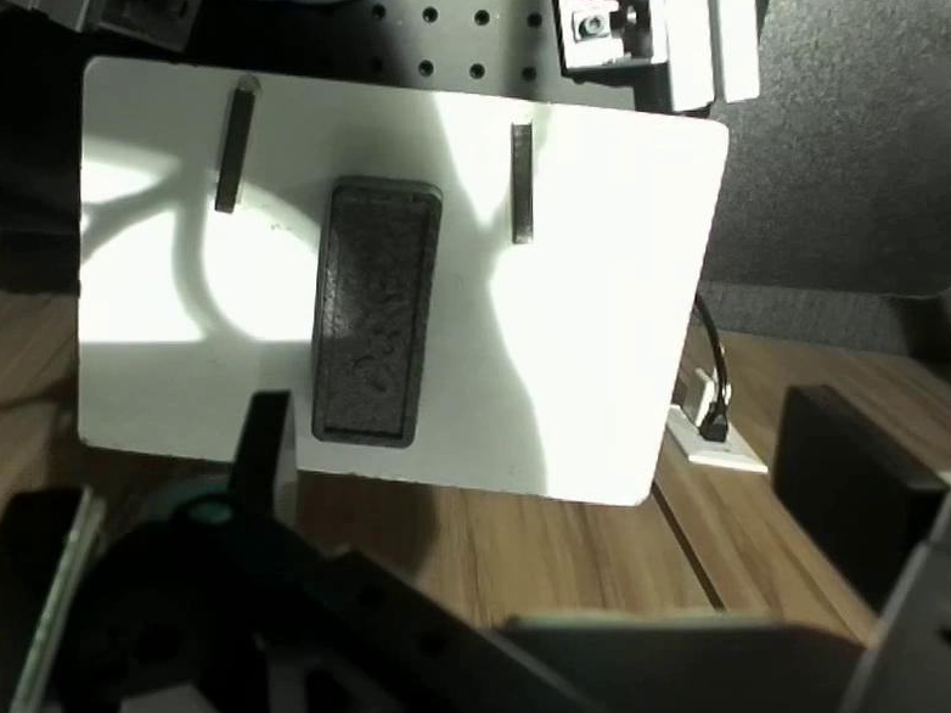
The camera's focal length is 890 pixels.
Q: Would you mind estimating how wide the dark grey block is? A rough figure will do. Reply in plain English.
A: Close to 2 in.
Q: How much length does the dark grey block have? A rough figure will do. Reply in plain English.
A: About 5 in.
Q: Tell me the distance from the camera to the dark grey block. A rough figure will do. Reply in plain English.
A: The depth is 17 in.
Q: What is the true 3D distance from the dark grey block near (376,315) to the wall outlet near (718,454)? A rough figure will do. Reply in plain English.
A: About 26 in apart.
